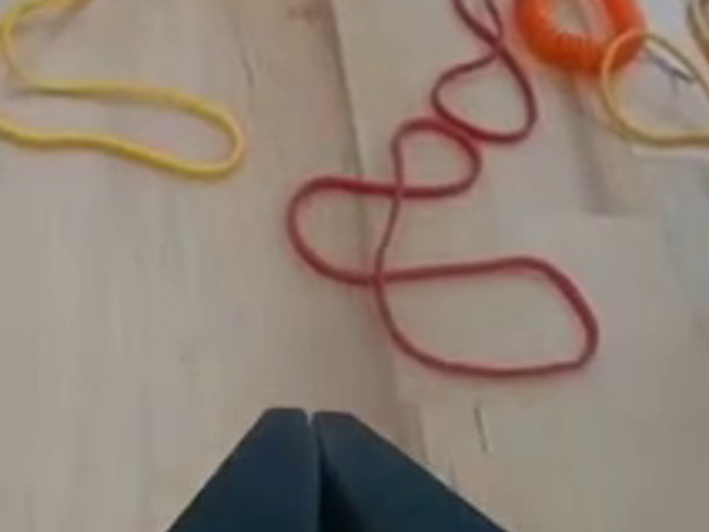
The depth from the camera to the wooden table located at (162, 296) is twenty-seven centimetres.
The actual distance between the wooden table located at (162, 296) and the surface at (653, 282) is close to fifteen centimetres.
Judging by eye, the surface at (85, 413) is twenty-five centimetres from the camera.
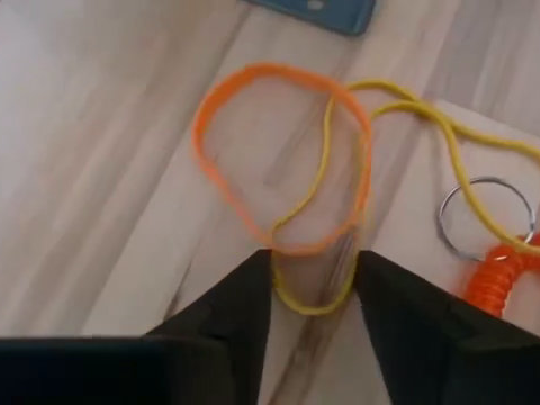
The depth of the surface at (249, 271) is nine centimetres.
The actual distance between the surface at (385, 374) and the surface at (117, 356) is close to seven centimetres.
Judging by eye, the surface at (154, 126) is eleven centimetres from the camera.
